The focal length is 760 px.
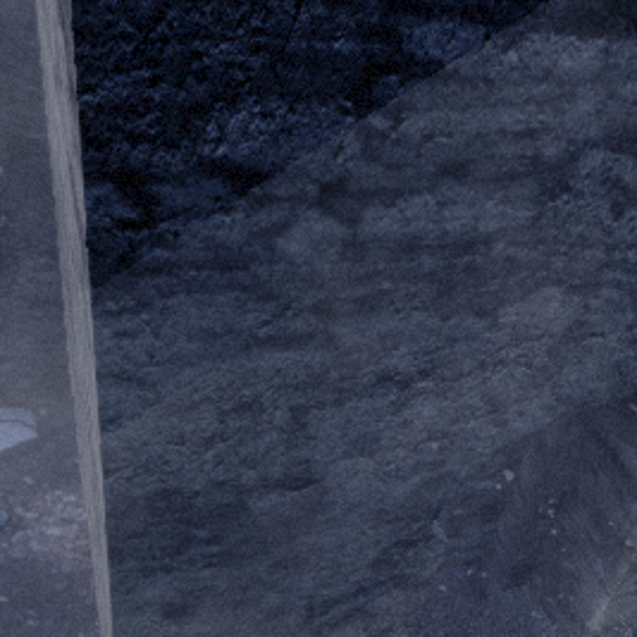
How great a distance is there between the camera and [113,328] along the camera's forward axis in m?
1.78

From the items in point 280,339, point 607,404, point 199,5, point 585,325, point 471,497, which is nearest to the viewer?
point 199,5

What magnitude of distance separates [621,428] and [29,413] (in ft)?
11.3

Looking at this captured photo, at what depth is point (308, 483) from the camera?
2.28 metres

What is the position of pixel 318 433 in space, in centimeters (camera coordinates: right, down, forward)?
(1, 33, 217)

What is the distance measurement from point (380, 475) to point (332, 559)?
0.40m

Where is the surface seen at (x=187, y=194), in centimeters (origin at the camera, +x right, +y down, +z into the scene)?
(-25, -24, 165)

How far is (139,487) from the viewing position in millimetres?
2085

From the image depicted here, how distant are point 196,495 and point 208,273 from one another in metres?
0.72

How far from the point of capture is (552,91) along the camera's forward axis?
175cm

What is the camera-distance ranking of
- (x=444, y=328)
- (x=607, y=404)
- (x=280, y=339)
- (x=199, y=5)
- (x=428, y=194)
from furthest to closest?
(x=607, y=404) → (x=444, y=328) → (x=280, y=339) → (x=428, y=194) → (x=199, y=5)

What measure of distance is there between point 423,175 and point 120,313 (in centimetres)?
74

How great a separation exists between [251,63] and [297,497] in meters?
1.28

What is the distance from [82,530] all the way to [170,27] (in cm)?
338

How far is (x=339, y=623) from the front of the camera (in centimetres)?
280

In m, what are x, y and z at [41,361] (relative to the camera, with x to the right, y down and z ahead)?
(-1.56, 0.28, 4.75)

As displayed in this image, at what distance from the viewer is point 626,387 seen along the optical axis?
249 centimetres

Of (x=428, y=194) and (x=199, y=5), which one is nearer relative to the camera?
(x=199, y=5)

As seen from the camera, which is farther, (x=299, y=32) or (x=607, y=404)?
(x=607, y=404)

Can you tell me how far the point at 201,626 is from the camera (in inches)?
99.6

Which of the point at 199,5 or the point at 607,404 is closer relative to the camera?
the point at 199,5

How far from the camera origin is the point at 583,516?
3.64 meters

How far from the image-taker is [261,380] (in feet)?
6.54
